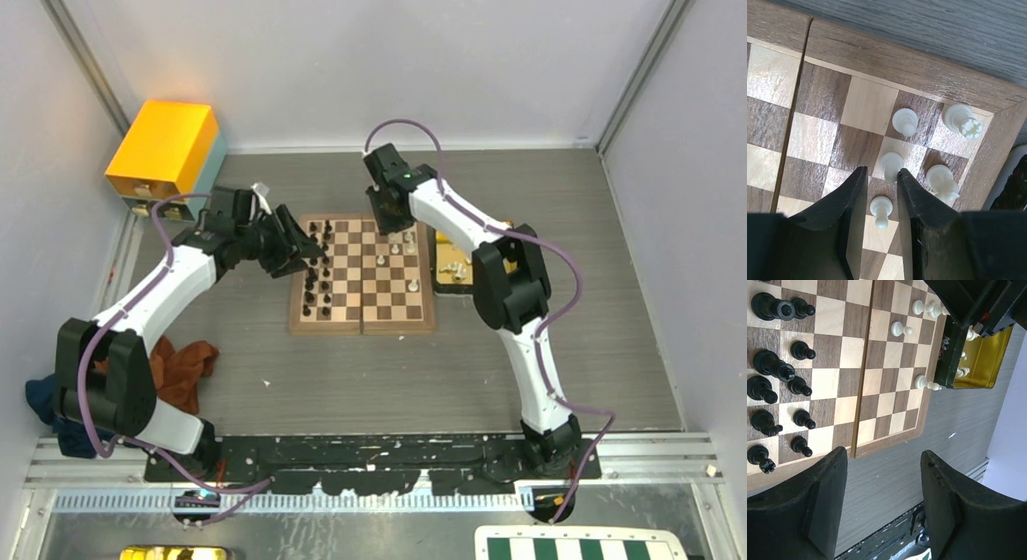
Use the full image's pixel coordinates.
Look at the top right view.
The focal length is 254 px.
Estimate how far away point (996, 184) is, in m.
0.19
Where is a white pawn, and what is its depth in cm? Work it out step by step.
Position in the image: (881, 211)
Edges: (870, 212), (891, 212)
Apparent span = 891 − 870 = 21 px
Real span ≈ 1.4 cm
Distance from the camera = focal length × real span / apparent span = 254 × 1.4 / 21 = 16.9 cm
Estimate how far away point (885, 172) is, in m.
0.17
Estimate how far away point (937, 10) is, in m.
0.16
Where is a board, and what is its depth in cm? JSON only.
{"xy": [816, 139], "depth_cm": 16.2}
